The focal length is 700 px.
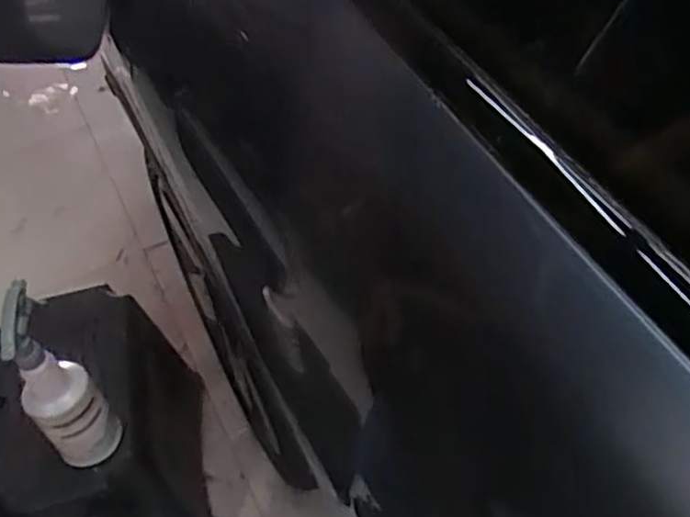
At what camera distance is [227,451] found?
168.5cm

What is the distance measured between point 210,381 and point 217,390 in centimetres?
3.3

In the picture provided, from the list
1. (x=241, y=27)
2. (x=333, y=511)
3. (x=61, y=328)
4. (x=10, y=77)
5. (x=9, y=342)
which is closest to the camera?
(x=241, y=27)

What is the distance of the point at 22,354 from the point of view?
934 mm

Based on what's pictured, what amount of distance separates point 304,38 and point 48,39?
55.0cm

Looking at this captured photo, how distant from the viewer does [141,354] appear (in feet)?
4.510

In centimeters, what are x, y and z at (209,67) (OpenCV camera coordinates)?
(-13.8, -19.7, 72.6)

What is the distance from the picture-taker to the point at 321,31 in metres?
0.566

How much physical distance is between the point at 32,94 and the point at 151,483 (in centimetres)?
188.3

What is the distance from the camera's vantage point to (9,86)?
8.621 ft

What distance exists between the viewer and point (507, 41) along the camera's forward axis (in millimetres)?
876

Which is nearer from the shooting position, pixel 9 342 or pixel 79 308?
pixel 9 342

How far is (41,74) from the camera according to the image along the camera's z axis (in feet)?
8.533

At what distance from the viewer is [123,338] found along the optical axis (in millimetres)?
1357

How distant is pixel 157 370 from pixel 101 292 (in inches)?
7.21

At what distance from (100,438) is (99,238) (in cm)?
148.7

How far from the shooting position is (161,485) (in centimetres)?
120.8

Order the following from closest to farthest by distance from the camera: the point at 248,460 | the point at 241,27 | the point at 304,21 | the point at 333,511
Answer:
1. the point at 304,21
2. the point at 241,27
3. the point at 333,511
4. the point at 248,460

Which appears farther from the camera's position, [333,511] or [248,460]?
[248,460]

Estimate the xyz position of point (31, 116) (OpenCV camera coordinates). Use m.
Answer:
(-1.123, -0.516, 2.606)

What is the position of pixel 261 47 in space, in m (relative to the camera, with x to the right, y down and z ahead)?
(-0.078, -0.198, 0.654)

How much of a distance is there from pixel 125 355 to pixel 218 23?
32.15 inches
